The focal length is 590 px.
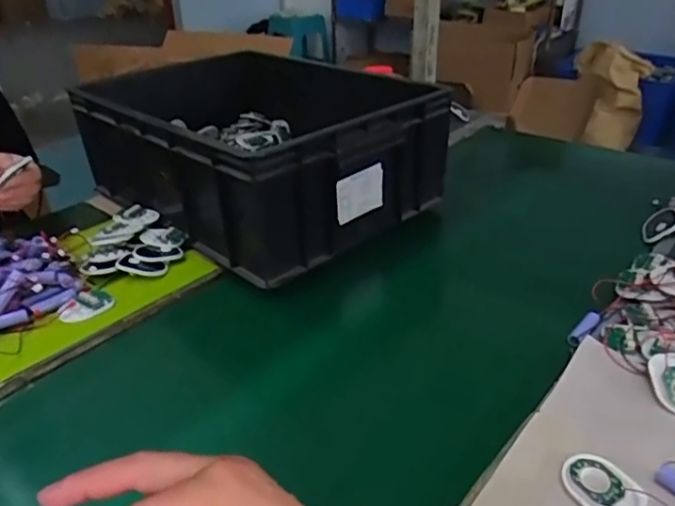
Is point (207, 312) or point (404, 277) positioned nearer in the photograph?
point (207, 312)

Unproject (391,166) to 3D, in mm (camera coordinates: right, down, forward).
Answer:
(71, -114, 787)

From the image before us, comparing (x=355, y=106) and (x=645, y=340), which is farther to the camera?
(x=355, y=106)

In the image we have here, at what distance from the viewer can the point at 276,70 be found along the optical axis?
0.95 m

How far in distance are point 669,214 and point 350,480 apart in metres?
0.56

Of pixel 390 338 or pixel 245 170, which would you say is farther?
pixel 390 338

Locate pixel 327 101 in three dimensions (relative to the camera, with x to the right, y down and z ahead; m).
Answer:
(-0.017, -0.244, 0.955)

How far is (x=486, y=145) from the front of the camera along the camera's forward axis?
115.9 centimetres

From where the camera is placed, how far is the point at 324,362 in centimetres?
80.2

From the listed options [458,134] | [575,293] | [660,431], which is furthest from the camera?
[458,134]

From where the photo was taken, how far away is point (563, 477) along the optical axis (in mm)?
456

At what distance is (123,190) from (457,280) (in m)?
0.56

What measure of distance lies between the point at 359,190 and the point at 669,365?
1.296ft

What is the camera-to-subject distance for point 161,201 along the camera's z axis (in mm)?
856

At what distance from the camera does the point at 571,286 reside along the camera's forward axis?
3.289 feet

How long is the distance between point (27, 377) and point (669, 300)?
0.66 m

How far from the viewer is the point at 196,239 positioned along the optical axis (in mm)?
792

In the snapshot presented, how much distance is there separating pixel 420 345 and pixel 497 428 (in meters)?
0.15

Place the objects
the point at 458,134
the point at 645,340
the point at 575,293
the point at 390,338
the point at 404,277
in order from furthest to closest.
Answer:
the point at 458,134 → the point at 575,293 → the point at 404,277 → the point at 390,338 → the point at 645,340

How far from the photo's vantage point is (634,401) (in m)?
0.53

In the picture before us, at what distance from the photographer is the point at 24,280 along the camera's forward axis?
665 mm

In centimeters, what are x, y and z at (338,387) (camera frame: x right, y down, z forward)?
(0.1, 18.4, 81.4)

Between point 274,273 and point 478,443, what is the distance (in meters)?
0.35
